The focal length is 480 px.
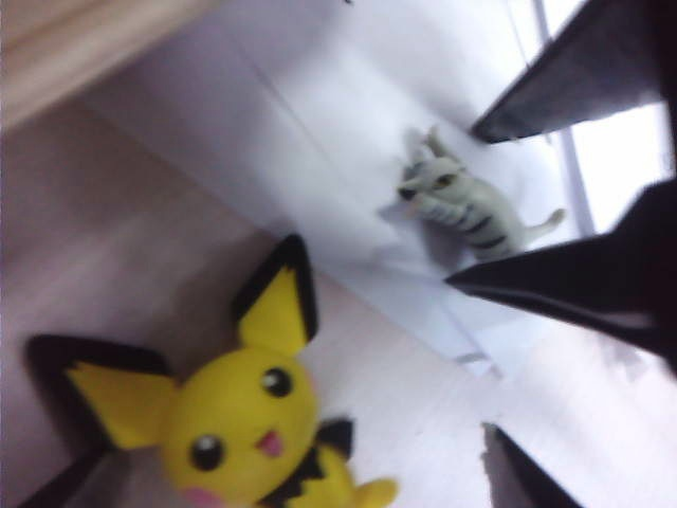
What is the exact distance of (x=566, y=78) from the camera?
0.408 feet

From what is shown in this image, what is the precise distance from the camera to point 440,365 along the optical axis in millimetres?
139

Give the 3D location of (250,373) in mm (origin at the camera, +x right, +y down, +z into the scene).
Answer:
(-20, 24, 98)

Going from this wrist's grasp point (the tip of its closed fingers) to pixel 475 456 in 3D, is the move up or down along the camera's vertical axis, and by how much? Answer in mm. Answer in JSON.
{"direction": "down", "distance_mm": 20}

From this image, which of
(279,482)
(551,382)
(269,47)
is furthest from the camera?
(551,382)

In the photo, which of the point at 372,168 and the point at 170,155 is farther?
the point at 372,168

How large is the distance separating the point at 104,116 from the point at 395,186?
0.077 meters

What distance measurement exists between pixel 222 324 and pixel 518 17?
0.505ft

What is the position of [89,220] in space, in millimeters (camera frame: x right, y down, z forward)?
(-56, -7, 104)

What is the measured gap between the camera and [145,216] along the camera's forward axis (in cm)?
11.0

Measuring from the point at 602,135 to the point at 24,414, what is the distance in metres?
0.203

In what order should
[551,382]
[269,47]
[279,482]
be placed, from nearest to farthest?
[279,482] < [269,47] < [551,382]

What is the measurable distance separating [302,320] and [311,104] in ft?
0.201

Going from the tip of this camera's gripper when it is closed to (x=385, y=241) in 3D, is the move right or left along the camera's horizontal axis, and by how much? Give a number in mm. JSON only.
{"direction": "right", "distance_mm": 20}

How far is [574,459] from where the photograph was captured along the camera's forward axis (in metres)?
0.156

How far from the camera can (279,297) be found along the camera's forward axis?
10.9 cm

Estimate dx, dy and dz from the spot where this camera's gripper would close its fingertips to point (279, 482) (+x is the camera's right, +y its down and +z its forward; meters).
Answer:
(-0.004, 0.008, 0.003)

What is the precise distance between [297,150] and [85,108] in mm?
50

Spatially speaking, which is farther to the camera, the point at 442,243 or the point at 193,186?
the point at 442,243

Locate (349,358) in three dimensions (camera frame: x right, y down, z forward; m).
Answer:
(0.001, 0.027, 0.126)

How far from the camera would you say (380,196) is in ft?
0.455

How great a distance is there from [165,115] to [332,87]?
0.156 ft

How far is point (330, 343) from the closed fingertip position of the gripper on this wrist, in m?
0.034

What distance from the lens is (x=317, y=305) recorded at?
0.378ft

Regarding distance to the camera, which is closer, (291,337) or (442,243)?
(291,337)

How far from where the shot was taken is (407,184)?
0.460 ft

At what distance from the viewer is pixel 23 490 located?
92 mm
